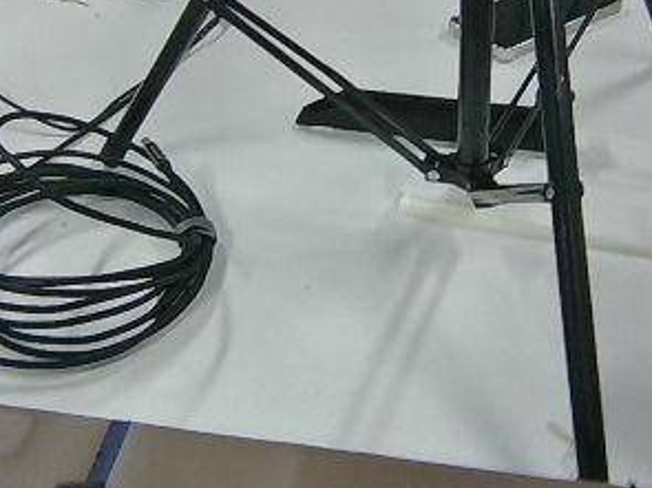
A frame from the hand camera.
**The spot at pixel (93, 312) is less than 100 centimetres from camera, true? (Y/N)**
Y

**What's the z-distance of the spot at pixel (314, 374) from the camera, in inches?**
25.3

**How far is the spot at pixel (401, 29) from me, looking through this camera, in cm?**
96.4

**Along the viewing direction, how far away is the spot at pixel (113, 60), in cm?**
94.5

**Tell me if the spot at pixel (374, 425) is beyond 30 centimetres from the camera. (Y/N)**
Y

